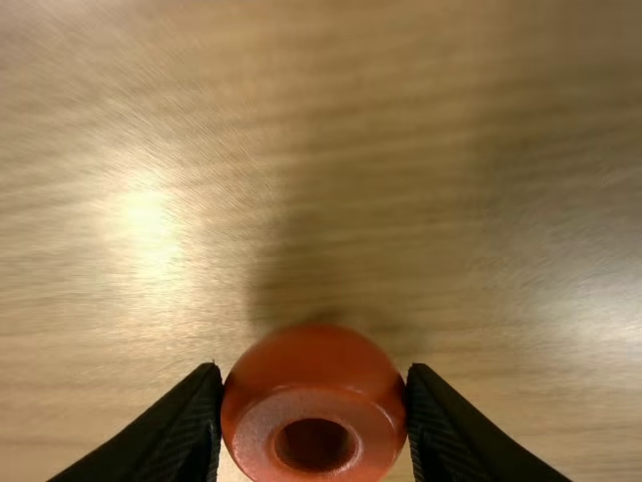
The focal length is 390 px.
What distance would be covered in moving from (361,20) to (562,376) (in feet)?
0.369

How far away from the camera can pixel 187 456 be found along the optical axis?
0.239 feet

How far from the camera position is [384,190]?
0.303 feet

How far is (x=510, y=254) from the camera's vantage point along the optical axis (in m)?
0.099

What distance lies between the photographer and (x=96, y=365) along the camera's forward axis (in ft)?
0.380

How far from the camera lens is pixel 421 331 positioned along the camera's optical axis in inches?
4.29

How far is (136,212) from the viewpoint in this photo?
9.6 centimetres

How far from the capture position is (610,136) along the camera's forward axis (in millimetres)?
86

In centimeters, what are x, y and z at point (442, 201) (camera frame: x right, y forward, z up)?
(3.1, 9.3, 1.0)

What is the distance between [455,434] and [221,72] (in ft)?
0.268

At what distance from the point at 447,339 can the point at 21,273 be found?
0.388 feet

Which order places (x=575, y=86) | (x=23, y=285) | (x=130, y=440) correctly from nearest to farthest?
1. (x=130, y=440)
2. (x=575, y=86)
3. (x=23, y=285)

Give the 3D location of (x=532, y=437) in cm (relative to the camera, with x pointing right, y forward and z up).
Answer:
(7.1, 12.5, -6.3)

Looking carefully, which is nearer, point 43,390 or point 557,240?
point 557,240

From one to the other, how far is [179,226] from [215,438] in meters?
0.051

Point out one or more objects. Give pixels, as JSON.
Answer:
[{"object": "orange ring", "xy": [247, 413]}]

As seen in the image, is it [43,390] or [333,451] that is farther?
[43,390]

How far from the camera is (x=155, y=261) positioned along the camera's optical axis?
101mm
